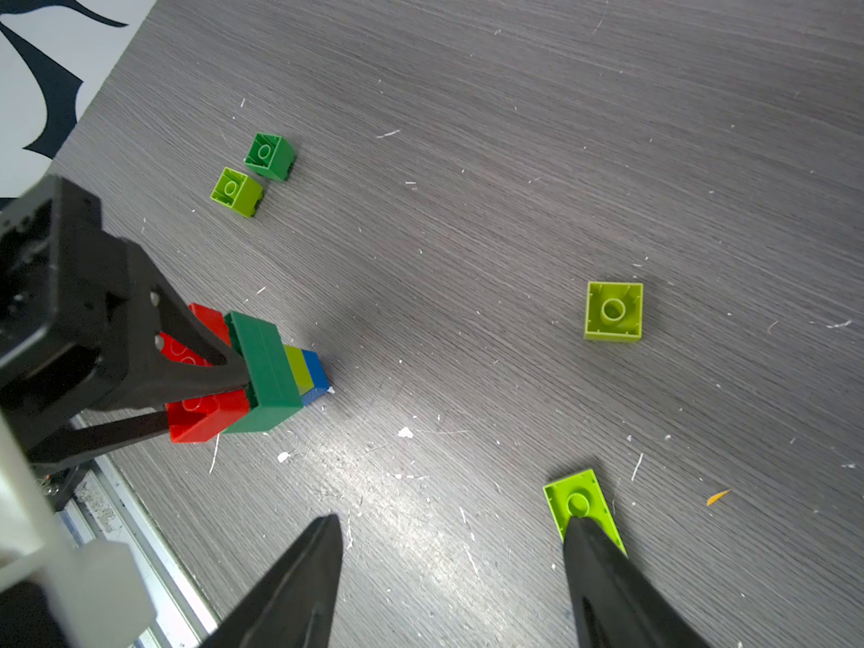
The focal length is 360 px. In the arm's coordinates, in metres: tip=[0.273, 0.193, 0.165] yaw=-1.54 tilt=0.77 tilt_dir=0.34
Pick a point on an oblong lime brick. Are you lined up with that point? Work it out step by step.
Oblong lime brick: pixel (576, 498)
Where the gripper would land, going straight down: (531, 473)
Gap right in the image ≈ 0.028 m
Gap up in the image ≈ -0.011 m
Image right, in the arm's axes = (cos(yaw), sin(yaw)) = (cos(-1.54), sin(-1.54)) = (0.031, -1.000)
Image up, in the arm's axes = (-sin(yaw), cos(yaw)) = (1.000, 0.031)
Move = gap right × image right + gap up × image up = 0.028 × (0.031, -1.000) + (-0.011) × (1.000, 0.031) = (-0.010, -0.028) m
Target = tip + move = (0.273, 0.193) + (-0.010, -0.028) = (0.263, 0.165) m
Length of the move = √((-0.010)² + (-0.028)²) = 0.030 m
Lined up (within 0.02 m)? 0.030 ≥ 0.02, so no
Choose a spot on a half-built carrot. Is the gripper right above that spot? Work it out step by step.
Half-built carrot: pixel (270, 375)
Where the gripper would land, going straight down: (531, 473)
Gap right in the image ≈ -0.152 m
Gap up in the image ≈ 0.055 m
Image right, in the arm's axes = (cos(yaw), sin(yaw)) = (cos(-1.54), sin(-1.54)) = (0.031, -1.000)
Image up, in the arm's axes = (-sin(yaw), cos(yaw)) = (1.000, 0.031)
Move = gap right × image right + gap up × image up = -0.152 × (0.031, -1.000) + 0.055 × (1.000, 0.031) = (0.050, 0.154) m
Target = tip + move = (0.273, 0.193) + (0.050, 0.154) = (0.323, 0.347) m
Length of the move = √(0.050² + 0.154²) = 0.162 m
Lined up (within 0.02 m)? 0.162 ≥ 0.02, so no
